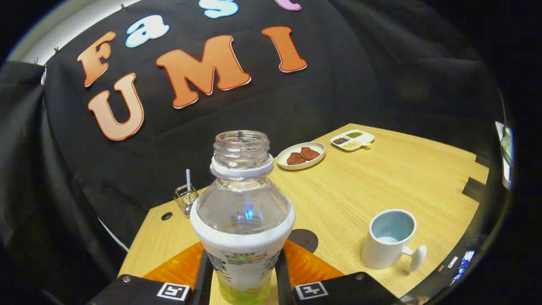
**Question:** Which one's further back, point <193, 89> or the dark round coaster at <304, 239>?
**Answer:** point <193, 89>

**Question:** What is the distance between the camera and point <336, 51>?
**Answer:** approximately 90 cm

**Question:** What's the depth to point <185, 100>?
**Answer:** approximately 69 cm

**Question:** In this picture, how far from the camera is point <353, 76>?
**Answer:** approximately 96 cm

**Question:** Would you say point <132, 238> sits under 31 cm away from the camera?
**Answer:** no

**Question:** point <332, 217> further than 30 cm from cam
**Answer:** yes

